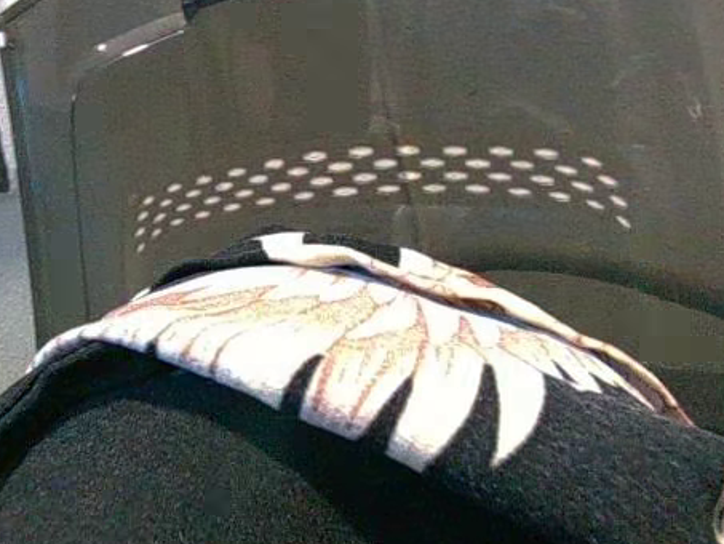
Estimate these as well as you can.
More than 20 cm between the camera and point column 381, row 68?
yes
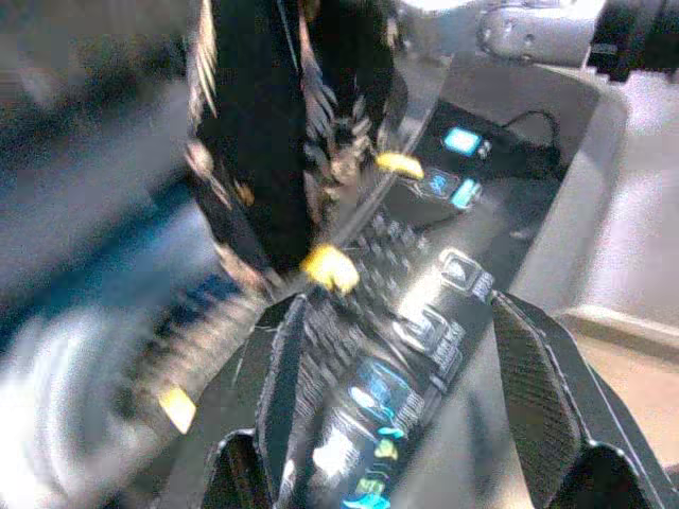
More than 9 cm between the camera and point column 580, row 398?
no
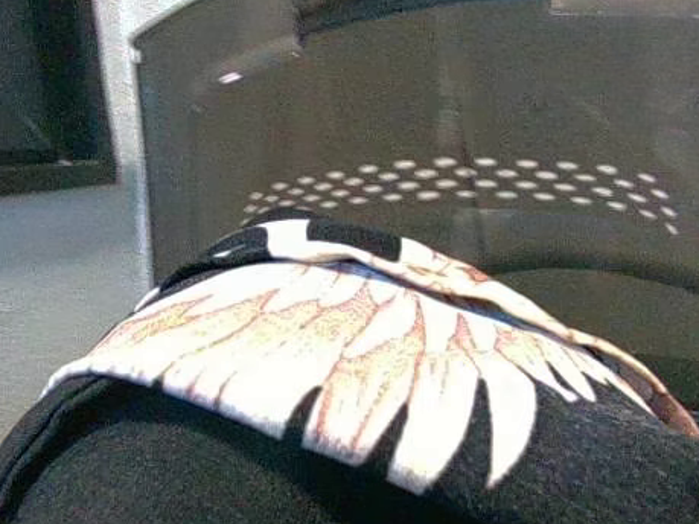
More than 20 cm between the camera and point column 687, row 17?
yes
